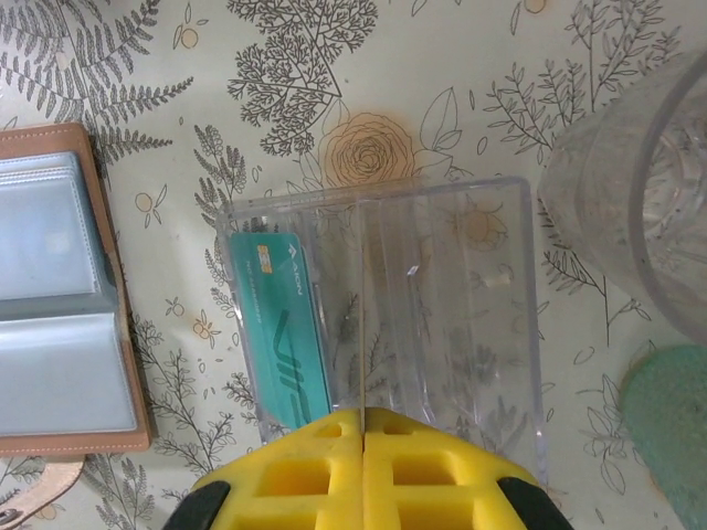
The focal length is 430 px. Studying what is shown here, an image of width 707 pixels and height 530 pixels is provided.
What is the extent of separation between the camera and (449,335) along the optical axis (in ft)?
0.645

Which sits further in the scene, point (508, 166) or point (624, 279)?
point (508, 166)

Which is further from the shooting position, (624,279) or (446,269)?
(446,269)

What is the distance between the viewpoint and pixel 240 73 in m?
0.180

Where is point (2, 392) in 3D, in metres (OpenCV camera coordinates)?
(-0.175, 0.063, 0.210)

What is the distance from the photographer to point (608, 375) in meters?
0.196

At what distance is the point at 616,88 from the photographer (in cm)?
17.1

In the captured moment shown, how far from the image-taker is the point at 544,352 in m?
0.196

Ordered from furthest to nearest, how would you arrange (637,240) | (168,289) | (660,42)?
(168,289) > (660,42) > (637,240)

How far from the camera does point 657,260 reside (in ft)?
0.576

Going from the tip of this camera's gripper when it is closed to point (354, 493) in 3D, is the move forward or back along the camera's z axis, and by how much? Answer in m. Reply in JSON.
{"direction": "back", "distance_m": 0.034}

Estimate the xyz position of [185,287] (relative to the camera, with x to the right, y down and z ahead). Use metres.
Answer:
(-0.081, 0.011, 0.202)

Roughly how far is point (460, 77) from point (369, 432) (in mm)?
149

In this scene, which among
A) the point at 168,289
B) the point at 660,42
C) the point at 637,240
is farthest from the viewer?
the point at 168,289

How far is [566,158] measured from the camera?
153 mm

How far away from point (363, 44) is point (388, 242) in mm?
82

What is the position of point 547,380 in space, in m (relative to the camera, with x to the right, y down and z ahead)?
(0.088, 0.054, 0.199)

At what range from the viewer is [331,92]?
7.06 inches

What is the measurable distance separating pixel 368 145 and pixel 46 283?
0.158 meters

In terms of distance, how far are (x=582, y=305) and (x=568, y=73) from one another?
0.321ft

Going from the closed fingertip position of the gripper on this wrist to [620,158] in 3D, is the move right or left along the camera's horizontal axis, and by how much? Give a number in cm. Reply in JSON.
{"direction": "right", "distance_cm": 6.2}

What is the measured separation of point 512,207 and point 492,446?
115 mm

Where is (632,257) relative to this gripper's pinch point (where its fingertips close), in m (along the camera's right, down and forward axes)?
(0.062, -0.037, 0.004)

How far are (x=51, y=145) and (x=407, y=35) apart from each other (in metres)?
0.159

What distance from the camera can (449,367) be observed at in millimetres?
200

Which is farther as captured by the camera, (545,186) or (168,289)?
(168,289)

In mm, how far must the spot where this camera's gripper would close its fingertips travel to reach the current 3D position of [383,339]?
105
